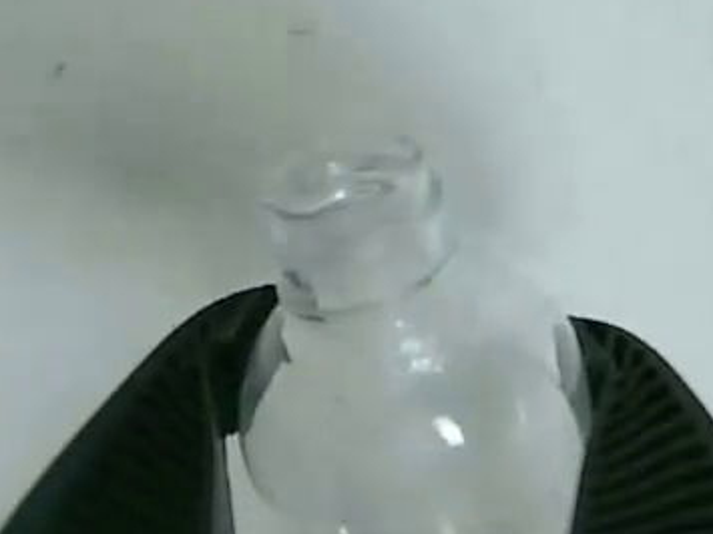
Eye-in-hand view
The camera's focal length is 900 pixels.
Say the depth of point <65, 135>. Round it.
~0.15 m
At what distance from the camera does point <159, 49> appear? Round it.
~0.14 m
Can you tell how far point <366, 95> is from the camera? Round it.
~0.14 m
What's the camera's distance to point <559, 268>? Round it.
~0.14 m
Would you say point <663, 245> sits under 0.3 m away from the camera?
Yes
